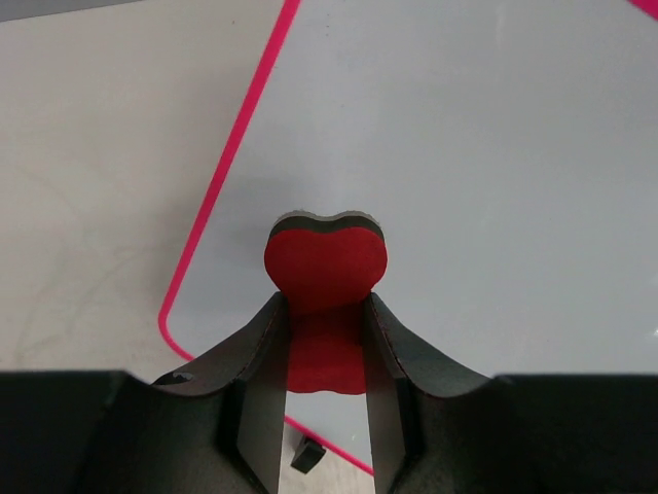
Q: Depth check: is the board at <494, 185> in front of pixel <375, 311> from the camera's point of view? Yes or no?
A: no
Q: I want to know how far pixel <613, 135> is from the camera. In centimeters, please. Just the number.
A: 16.1
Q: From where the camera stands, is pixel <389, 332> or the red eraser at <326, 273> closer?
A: pixel <389, 332>
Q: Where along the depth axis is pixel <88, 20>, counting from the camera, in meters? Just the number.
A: 0.295
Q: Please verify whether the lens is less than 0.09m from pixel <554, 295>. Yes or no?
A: no
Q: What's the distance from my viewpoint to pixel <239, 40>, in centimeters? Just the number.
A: 30.7
